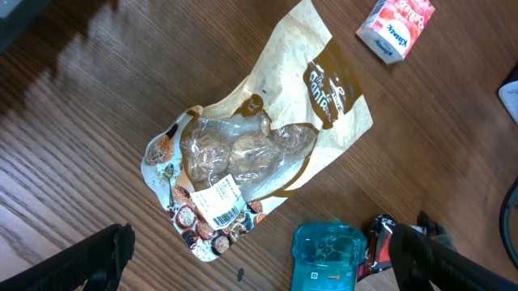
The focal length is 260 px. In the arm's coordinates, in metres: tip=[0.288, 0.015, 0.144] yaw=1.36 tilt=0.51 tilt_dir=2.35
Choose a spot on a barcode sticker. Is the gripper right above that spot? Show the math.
Barcode sticker: pixel (222, 204)
Where the gripper would land: (213, 181)
Gap right in the image ≈ 0.010 m
Gap up in the image ≈ -0.021 m
Image right, in the arm's axes = (cos(yaw), sin(yaw)) = (cos(1.36), sin(1.36)) = (0.209, 0.978)
Image up, in the arm's axes = (-sin(yaw), cos(yaw)) = (-0.978, 0.209)
Move = gap right · image right + gap up · image up = 0.010 · (0.209, 0.978) + (-0.021) · (-0.978, 0.209) = (0.023, 0.005) m
Goal = tip + move = (0.288, 0.015) + (0.023, 0.005) = (0.311, 0.020) m
Distance to move = √(0.023² + 0.005²) = 0.024 m
Lined up (within 0.02 m)? 0.024 ≥ 0.02, so no
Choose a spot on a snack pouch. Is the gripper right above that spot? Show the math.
Snack pouch: pixel (252, 153)
Where the gripper would land: (213, 181)
Gap right in the image ≈ 0.032 m
Gap up in the image ≈ 0.022 m
Image right, in the arm's axes = (cos(yaw), sin(yaw)) = (cos(1.36), sin(1.36)) = (0.209, 0.978)
Image up, in the arm's axes = (-sin(yaw), cos(yaw)) = (-0.978, 0.209)
Move = gap right · image right + gap up · image up = 0.032 · (0.209, 0.978) + 0.022 · (-0.978, 0.209) = (-0.015, 0.036) m
Goal = tip + move = (0.288, 0.015) + (-0.015, 0.036) = (0.273, 0.051) m
Distance to move = √((-0.015)² + 0.036²) = 0.039 m
Lined up (within 0.02 m)? 0.039 ≥ 0.02, so no
